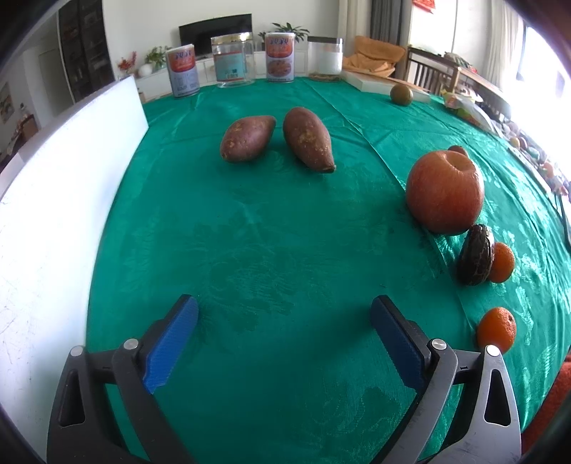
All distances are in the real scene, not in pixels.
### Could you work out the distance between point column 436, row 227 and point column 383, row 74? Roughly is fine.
Approximately 1.92m.

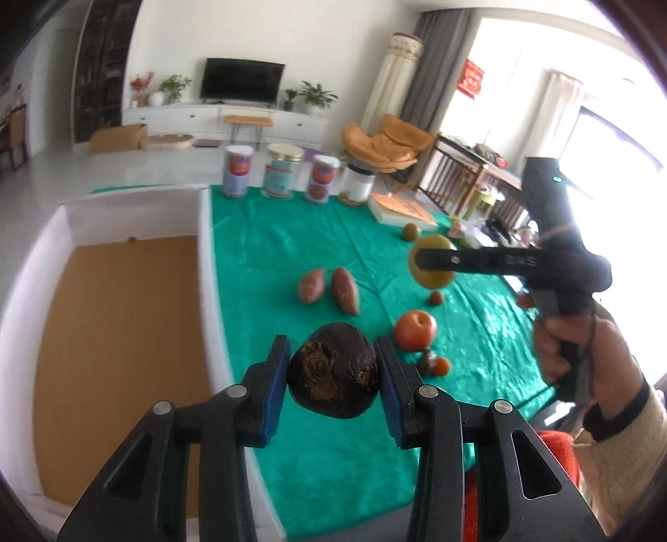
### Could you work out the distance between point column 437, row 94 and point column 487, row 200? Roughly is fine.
Approximately 1.24m.

